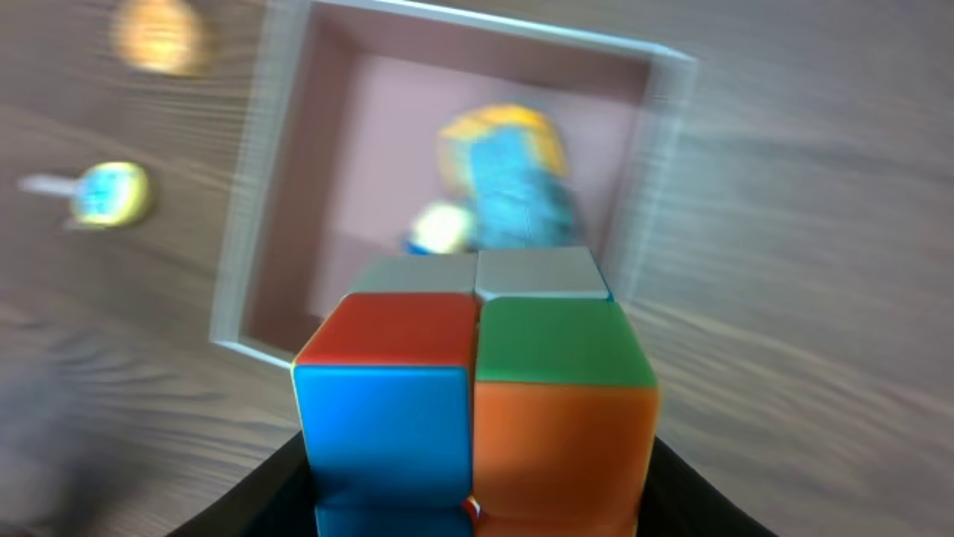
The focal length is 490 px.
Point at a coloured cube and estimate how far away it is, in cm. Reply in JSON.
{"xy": [382, 364], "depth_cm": 6.6}
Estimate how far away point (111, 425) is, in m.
0.393
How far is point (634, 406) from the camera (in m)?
0.063
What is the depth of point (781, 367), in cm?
28.7
